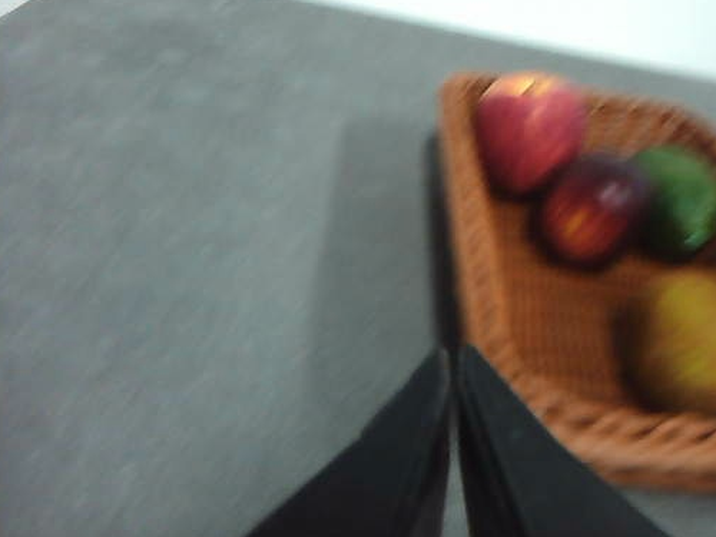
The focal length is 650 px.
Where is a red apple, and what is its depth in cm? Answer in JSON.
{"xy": [531, 115], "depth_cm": 37.9}
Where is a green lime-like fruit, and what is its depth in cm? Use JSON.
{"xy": [688, 209], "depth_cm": 36.6}
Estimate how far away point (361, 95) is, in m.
0.531
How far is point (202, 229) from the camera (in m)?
0.344
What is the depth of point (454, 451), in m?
0.254
